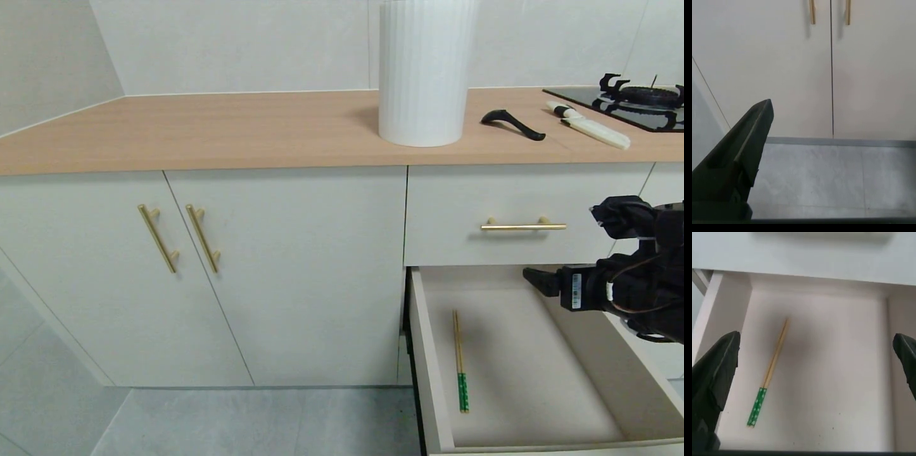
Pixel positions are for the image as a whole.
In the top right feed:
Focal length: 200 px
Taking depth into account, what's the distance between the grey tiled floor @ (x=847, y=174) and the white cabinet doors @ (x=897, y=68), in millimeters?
445 mm
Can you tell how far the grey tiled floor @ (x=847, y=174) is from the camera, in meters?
0.759 m
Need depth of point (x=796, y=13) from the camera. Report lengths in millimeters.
454 mm
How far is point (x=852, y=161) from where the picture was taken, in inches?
31.2 in
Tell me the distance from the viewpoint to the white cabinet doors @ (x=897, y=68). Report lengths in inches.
19.5 in
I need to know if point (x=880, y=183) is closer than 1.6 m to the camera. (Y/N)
Y
